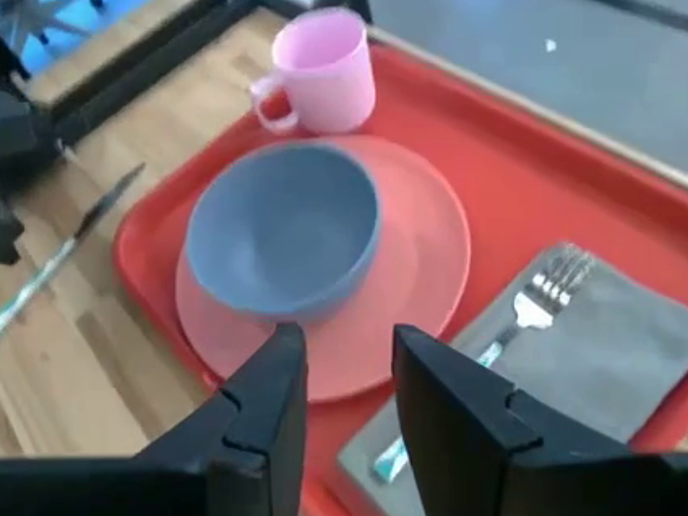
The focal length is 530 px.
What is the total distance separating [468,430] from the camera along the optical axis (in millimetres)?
69

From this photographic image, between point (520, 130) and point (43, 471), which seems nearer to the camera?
point (43, 471)

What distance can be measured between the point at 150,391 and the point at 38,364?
124mm

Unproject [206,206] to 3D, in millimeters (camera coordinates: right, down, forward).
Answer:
(-111, -41, 418)

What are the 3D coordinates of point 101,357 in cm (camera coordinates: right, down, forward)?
(-21.5, 8.8, 45.1)

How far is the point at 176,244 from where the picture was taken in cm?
49.7

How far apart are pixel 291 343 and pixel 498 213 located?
38.5 centimetres

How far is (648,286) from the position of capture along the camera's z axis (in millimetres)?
396

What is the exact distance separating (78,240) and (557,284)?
1.483 ft

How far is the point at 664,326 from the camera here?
1.193ft

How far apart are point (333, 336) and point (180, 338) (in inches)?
4.93

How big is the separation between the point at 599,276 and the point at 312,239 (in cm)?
21.9

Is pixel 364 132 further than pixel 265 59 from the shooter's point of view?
No

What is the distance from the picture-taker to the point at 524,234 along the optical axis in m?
0.435

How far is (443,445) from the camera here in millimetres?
78

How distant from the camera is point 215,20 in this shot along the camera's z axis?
2.186 feet

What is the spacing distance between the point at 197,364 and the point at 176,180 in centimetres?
20.2

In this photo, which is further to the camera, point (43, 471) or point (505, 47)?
point (505, 47)

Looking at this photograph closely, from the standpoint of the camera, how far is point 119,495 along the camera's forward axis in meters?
0.035

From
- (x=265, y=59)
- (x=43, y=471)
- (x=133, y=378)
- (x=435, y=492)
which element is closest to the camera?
(x=43, y=471)

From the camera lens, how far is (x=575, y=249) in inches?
15.99

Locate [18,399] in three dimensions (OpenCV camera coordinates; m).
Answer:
(-0.288, 0.126, 0.444)

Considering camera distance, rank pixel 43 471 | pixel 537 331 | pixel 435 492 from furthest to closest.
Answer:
pixel 537 331, pixel 435 492, pixel 43 471
